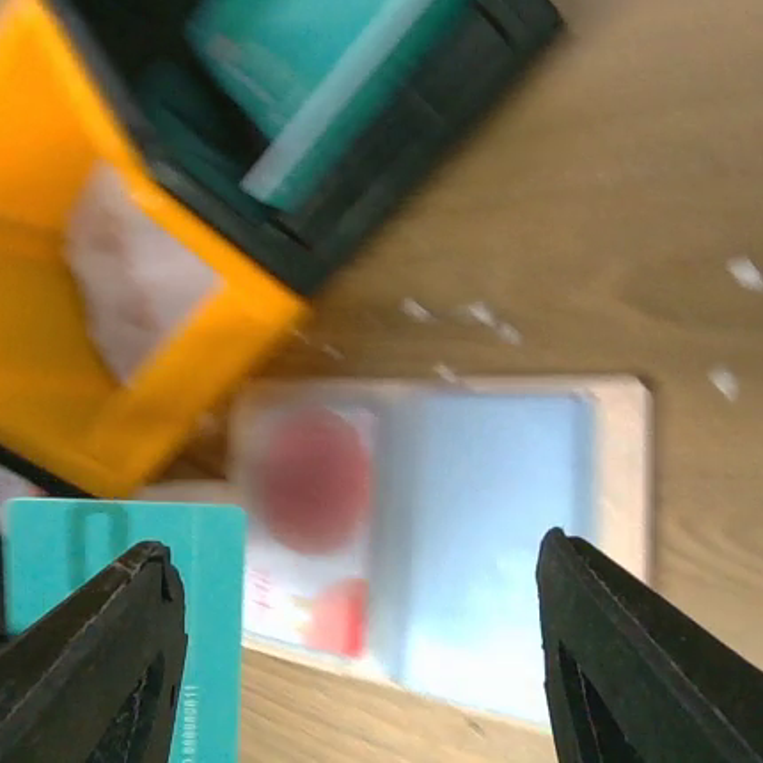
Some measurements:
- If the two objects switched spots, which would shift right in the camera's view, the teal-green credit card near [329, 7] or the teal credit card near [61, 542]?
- The teal credit card.
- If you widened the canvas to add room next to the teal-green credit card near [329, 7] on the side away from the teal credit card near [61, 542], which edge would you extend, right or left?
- Right.
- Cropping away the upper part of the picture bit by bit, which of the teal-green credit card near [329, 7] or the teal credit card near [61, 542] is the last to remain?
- The teal credit card.
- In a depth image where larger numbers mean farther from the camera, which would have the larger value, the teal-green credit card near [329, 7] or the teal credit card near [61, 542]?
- The teal-green credit card.
